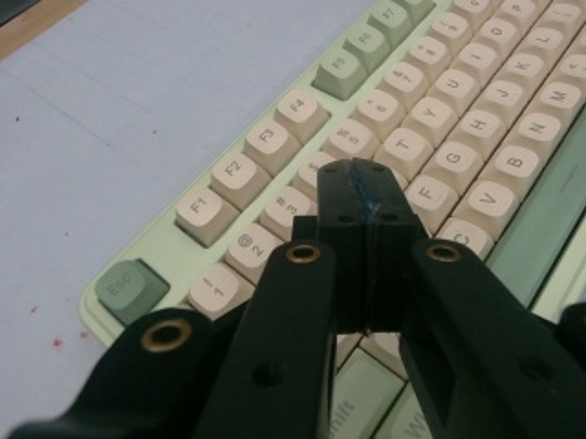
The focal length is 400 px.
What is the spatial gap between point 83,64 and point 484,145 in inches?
10.74

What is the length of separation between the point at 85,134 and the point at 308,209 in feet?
0.573

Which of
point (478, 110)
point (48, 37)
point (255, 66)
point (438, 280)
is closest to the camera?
point (438, 280)

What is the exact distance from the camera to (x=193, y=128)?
230 mm

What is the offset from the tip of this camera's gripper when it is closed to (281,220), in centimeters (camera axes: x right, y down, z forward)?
(-1.9, 0.5, 3.5)

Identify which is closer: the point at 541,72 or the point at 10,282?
the point at 541,72

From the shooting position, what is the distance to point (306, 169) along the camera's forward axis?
0.150 m

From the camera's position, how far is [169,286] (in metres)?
0.148

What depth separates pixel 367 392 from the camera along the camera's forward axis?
11.1 cm

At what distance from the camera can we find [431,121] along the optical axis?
152 millimetres

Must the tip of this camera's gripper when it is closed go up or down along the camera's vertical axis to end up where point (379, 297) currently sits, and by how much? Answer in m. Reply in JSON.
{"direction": "down", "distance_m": 0.022}

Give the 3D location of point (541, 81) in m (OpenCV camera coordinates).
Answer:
(0.104, -0.058, 0.157)

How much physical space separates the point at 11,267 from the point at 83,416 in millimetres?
195

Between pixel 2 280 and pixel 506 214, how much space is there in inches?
9.00

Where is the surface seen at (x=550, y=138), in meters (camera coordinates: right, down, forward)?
(0.094, -0.030, 0.137)

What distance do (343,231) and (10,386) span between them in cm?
16.9

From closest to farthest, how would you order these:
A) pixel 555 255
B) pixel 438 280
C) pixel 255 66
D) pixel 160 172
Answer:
pixel 438 280 < pixel 555 255 < pixel 160 172 < pixel 255 66

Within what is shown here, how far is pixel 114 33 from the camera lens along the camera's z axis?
30.2 centimetres

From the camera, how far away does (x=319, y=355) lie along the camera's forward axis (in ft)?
0.180

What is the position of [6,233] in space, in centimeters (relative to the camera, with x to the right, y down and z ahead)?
(-14.9, 0.7, 22.2)

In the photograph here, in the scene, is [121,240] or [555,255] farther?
[121,240]

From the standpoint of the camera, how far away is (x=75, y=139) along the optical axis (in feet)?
0.817

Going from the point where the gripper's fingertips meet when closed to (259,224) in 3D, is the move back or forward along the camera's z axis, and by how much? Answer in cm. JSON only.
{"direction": "forward", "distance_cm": 4.1}

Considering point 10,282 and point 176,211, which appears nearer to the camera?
point 176,211

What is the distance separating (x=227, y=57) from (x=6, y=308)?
0.593 ft

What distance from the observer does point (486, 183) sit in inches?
5.31

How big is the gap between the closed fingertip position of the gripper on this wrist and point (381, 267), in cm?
2.6
